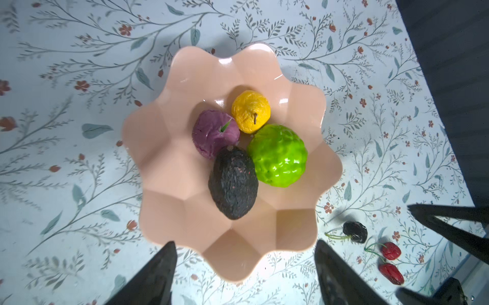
Prompt: If the picture were mirrored top-to-bottom, would the yellow fruit @ <251, 111> then sit nearer the top edge than the dark avocado @ <234, 182>?
A) no
B) yes
Response: A

Prompt: If a waterline drawn on the image rose steadily from its bottom edge, which of the dark avocado @ <234, 182> or the purple fruit @ <214, 136> would it reach first?
A) the dark avocado
B) the purple fruit
Response: A

